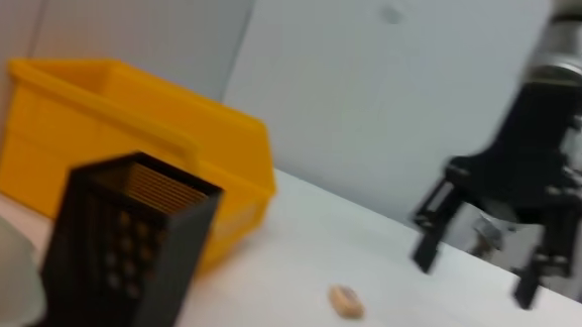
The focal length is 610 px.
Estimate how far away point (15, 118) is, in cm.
52.0
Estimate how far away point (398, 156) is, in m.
0.879
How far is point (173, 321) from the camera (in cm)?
42.0
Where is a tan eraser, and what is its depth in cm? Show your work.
Pixel: (344, 299)
Edges: (335, 285), (354, 318)
Size in the image = √((354 - 335)² + (318 - 285)²) = 38 px
Physical size ≈ 3.3 cm
Depth = focal length · physical size / size in the image = 610 · 3.3 / 38 = 53.0 cm
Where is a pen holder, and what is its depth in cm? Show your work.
Pixel: (135, 216)
Edges: (53, 235), (190, 278)
Size in the image = √((190 - 53)² + (278 - 235)²) = 144 px
Physical size ≈ 9.1 cm
Depth = focal length · physical size / size in the image = 610 · 9.1 / 144 = 38.5 cm
